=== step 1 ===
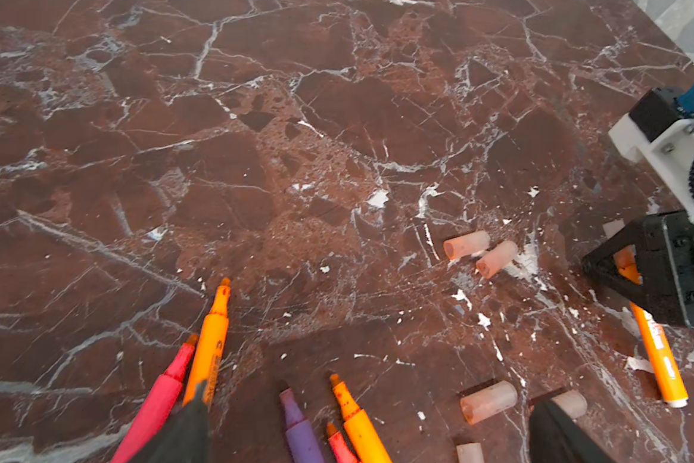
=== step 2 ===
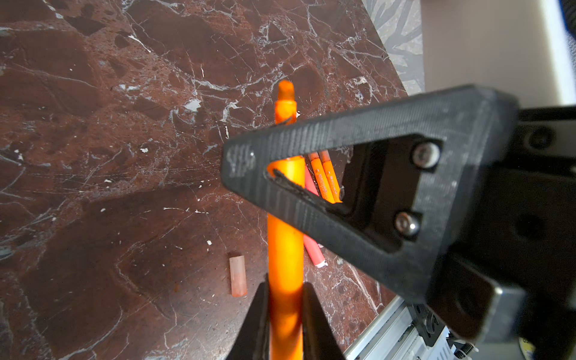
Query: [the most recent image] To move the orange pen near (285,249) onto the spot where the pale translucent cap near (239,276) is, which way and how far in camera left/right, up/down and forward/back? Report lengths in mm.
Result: left 49 mm, then down 68 mm, then forward 128 mm
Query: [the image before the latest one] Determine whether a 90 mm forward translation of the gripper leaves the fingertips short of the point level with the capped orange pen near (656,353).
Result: yes
